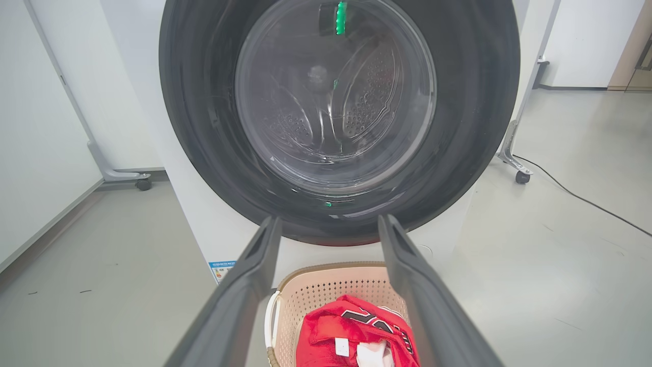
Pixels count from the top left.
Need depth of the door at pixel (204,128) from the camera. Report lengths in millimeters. The camera is 363 mm from the door at pixel (204,128).
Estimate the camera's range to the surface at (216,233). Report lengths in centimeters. I'd estimate 50.1 cm.
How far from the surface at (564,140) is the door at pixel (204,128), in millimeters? It's about 1906 mm.
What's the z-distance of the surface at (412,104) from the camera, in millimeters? 405 mm.
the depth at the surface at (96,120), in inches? Somewhere near 33.3 in.
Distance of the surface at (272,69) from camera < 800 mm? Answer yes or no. yes
